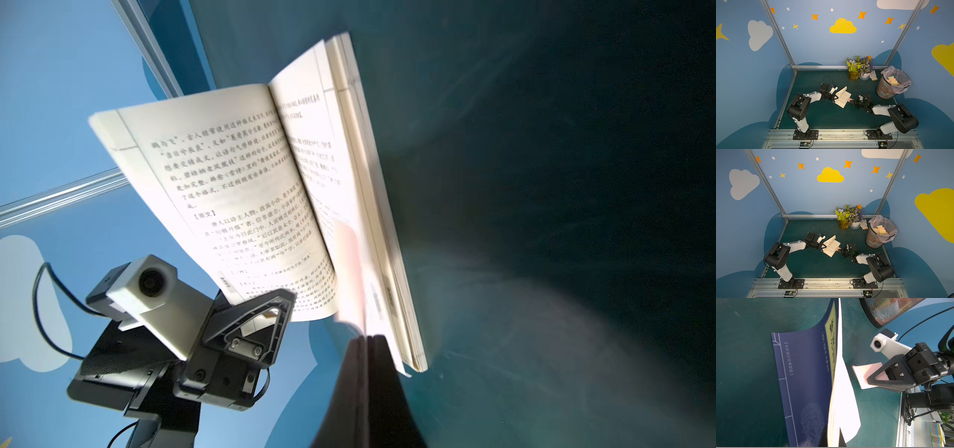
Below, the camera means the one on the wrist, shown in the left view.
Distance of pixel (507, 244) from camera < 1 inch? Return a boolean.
false
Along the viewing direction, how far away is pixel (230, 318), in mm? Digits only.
208
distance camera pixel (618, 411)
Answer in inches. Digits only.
2.6
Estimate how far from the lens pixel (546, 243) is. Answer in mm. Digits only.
64
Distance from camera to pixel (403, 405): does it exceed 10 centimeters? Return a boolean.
false
